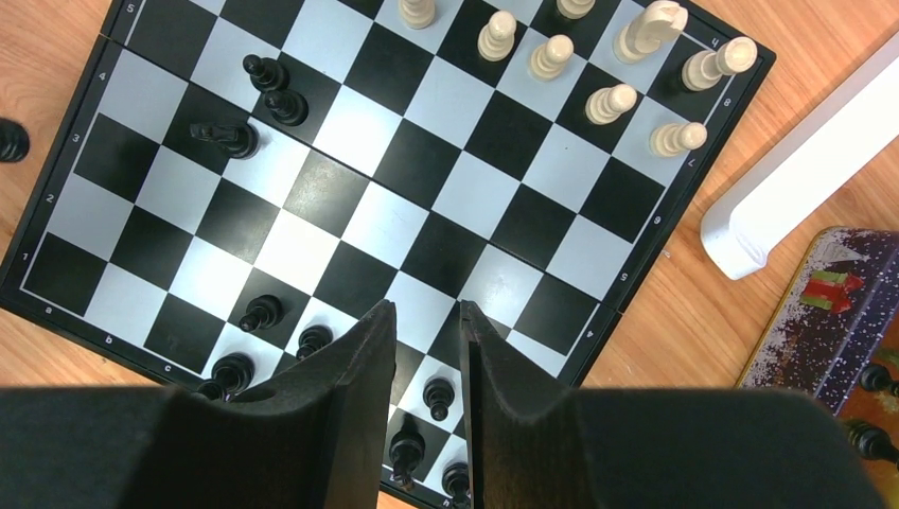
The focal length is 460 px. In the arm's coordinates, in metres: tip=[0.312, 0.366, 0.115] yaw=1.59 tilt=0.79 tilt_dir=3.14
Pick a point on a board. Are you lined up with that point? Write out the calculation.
Board: pixel (444, 193)
Spot straight below the gripper: (428, 280)
Offset right in the picture ≈ 0.008 m
Offset up in the picture ≈ 0.042 m
Picture right, in the arm's axes = (cos(yaw), sin(yaw)) = (cos(1.59), sin(1.59)) = (-0.019, 1.000)
Picture up, in the arm's axes = (-sin(yaw), cos(yaw)) = (-1.000, -0.019)
Move = offset right × picture right + offset up × picture up = 0.008 × (-0.019, 1.000) + 0.042 × (-1.000, -0.019) = (-0.042, 0.007) m
New position = tip + move = (0.312, 0.366) + (-0.042, 0.007) = (0.270, 0.373) m
Distance to move = √((-0.042)² + 0.007²) = 0.043 m
Lined up (within 0.02 m)? 0.043 ≥ 0.02, so no
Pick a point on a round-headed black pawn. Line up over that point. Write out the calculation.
Round-headed black pawn: pixel (310, 339)
Spot straight below the gripper: (428, 280)
Offset right in the picture ≈ -0.058 m
Offset up in the picture ≈ -0.029 m
Picture right, in the arm's axes = (cos(yaw), sin(yaw)) = (cos(1.59), sin(1.59)) = (-0.019, 1.000)
Picture up, in the arm's axes = (-sin(yaw), cos(yaw)) = (-1.000, -0.019)
Move = offset right × picture right + offset up × picture up = -0.058 × (-0.019, 1.000) + (-0.029) × (-1.000, -0.019) = (0.030, -0.057) m
New position = tip + move = (0.312, 0.366) + (0.030, -0.057) = (0.342, 0.309) m
Distance to move = √(0.030² + (-0.057)²) = 0.064 m
Already lined up (within 0.02 m)? 0.064 ≥ 0.02, so no
